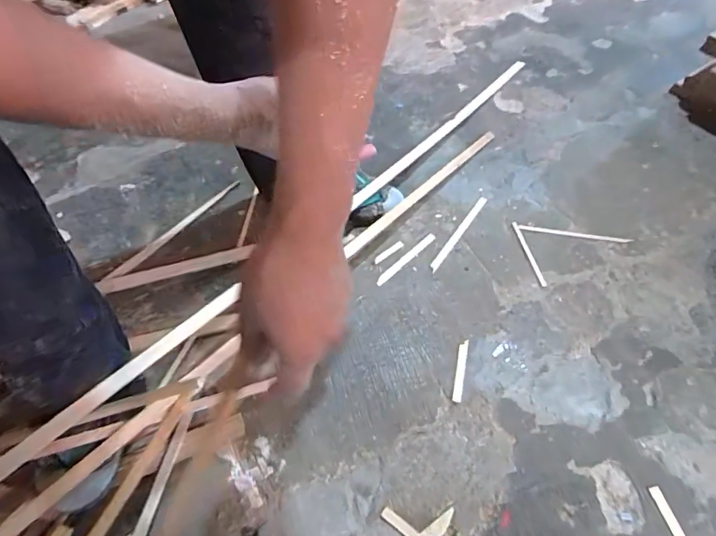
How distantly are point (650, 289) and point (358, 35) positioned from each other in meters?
0.698

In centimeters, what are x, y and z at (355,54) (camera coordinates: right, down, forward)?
(-0.1, -13.1, 27.2)

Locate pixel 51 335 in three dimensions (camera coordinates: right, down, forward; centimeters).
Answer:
(-32.5, 7.2, 47.2)

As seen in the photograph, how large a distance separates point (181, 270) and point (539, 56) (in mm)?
1055

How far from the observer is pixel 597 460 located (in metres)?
0.593

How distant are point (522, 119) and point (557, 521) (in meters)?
0.818

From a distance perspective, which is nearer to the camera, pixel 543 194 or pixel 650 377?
pixel 650 377

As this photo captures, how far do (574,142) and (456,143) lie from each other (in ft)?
0.871

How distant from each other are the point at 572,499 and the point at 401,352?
0.941 ft

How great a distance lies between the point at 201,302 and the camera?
73.4 cm

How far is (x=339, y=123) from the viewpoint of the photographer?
0.281 m

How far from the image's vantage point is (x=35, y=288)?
45.6cm

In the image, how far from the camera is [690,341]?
0.688 meters

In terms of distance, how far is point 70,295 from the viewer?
19.41 inches

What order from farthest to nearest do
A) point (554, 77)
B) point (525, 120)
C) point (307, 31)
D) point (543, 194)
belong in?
point (554, 77) > point (525, 120) > point (543, 194) > point (307, 31)

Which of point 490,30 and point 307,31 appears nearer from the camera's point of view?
point 307,31

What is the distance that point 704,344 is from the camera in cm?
68.5

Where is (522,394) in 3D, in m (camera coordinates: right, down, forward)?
(0.237, 0.182, 0.645)

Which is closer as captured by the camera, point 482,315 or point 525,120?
point 482,315

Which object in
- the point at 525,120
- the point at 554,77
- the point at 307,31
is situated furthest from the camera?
the point at 554,77

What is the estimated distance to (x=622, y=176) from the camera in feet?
2.976

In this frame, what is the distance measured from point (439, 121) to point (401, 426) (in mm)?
689

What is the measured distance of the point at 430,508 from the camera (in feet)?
1.845
